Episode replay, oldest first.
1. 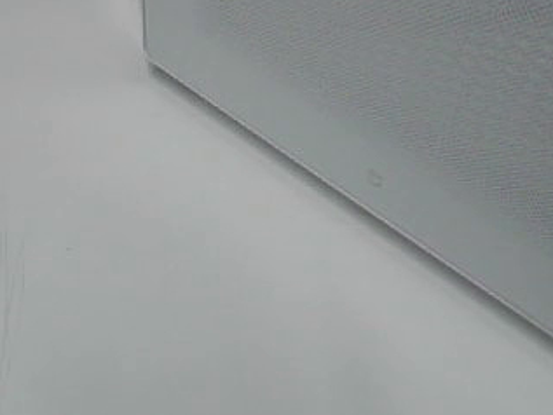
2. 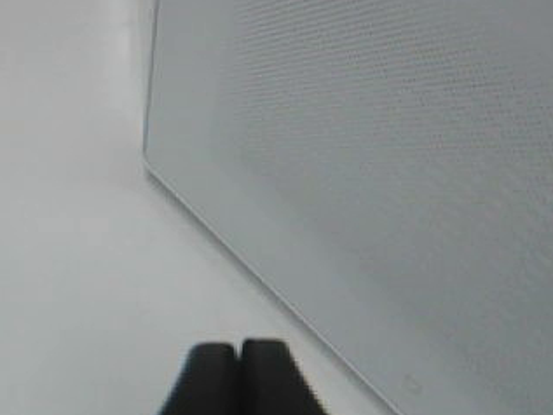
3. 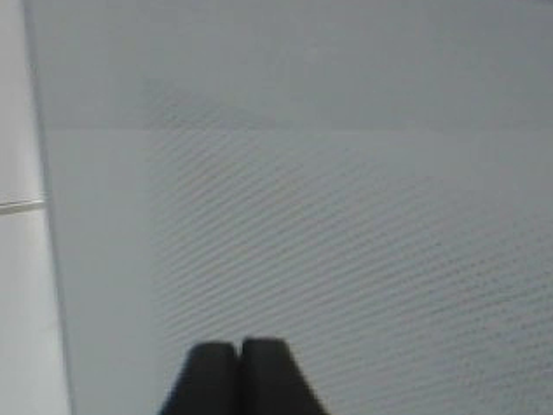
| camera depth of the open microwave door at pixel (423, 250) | 18 cm |
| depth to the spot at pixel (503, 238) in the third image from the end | 40 cm |
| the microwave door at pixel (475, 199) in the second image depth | 28 cm |
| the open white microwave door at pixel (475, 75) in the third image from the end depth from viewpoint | 36 cm |
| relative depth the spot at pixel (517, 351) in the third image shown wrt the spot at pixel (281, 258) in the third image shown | -3 cm |
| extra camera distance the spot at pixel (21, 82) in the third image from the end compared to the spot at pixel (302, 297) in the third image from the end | 9 cm |
